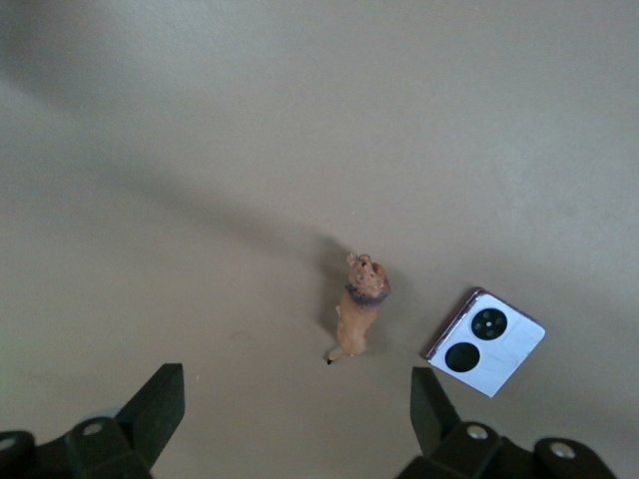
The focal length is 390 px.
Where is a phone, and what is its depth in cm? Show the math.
Pixel: (489, 338)
Opposite edges: (460, 379), (513, 307)
Size in the image = sqrt((513 - 460)**2 + (379 - 307)**2) = 89 px
Real size ~ 8.4 cm
Depth = focal length * real size / size in the image = 390 * 8.4 / 89 = 36.8 cm
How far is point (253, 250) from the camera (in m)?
0.35
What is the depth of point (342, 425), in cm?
39.7
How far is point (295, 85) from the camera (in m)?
0.31
